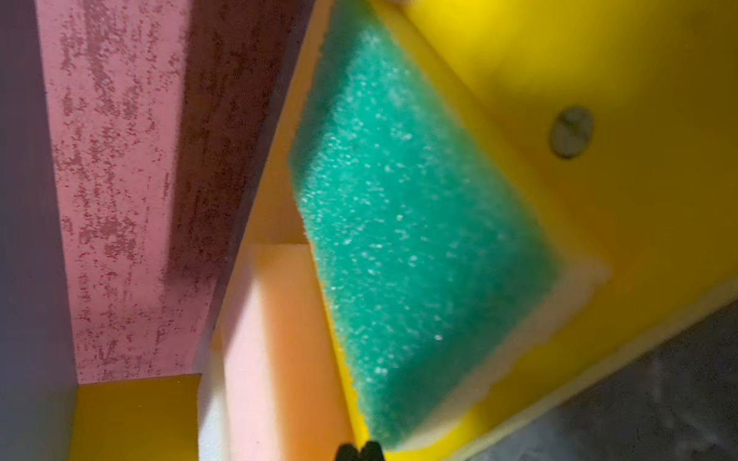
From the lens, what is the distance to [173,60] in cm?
30.8

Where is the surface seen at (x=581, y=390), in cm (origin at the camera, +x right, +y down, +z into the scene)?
(4.6, 3.3, 9.3)

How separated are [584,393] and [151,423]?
43.9cm

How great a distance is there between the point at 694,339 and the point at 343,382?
0.11m

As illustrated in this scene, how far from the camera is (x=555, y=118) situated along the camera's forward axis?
8.5cm

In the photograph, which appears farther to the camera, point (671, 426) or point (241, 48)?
point (241, 48)

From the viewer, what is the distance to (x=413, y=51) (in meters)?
0.11

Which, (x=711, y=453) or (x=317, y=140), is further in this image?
(x=317, y=140)

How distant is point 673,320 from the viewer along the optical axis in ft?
0.25

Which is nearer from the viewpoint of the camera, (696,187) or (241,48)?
(696,187)

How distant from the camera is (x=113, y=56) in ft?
0.96

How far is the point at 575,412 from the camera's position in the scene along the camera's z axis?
0.09 meters

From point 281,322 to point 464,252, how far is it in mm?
103

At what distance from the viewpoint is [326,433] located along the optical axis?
0.14 m

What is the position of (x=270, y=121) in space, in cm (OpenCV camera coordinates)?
(-7.9, -8.1, 32.5)

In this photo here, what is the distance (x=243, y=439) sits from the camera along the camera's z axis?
17.2 cm

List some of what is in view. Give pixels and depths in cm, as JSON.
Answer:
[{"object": "green-faced rectangular sponge", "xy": [414, 228], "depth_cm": 9.3}]

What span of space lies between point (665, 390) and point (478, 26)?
8.5cm
